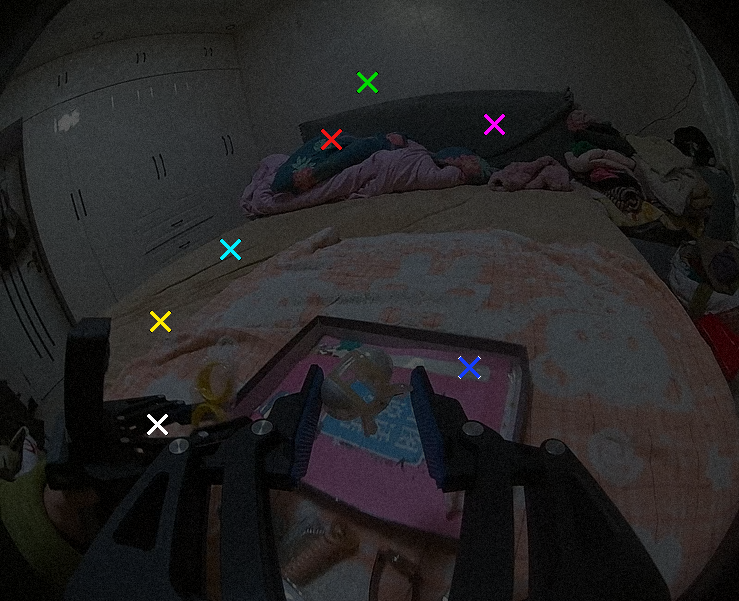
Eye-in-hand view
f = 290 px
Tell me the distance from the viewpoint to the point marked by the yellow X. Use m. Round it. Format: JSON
{"answer_m": 0.63}
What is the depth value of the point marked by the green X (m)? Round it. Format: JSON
{"answer_m": 1.77}
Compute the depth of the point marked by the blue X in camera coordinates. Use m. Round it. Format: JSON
{"answer_m": 0.33}
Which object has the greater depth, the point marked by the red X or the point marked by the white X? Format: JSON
{"answer": "point marked by the red X"}
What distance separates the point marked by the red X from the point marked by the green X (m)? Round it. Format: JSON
{"answer_m": 0.90}
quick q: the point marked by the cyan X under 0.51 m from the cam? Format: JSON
{"answer": false}
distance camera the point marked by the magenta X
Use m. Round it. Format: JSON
{"answer_m": 1.46}
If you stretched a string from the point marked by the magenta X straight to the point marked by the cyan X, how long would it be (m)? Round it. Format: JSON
{"answer_m": 1.75}
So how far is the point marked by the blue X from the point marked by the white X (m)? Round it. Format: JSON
{"answer_m": 0.34}
